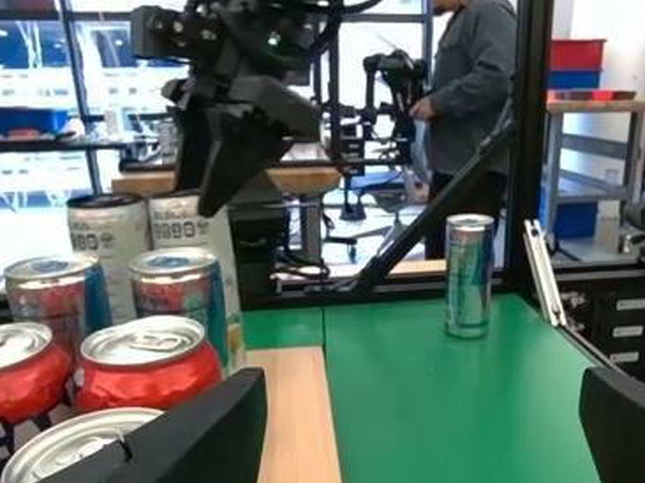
distance left right from fingers to the red can @ <148, 358>?
Answer:
Left 11.0 centimeters.
What's the lateral misalignment of the blue can @ <177, 272> relative to the jaws?
Answer:
Left 12.6 centimeters.
Tell me whether the tall white can @ <110, 233> sits left of the fingers. Reply YES or NO.
Answer:
YES.
Depth to the blue can @ <177, 272>, please.
Answer:
33.6 centimeters.
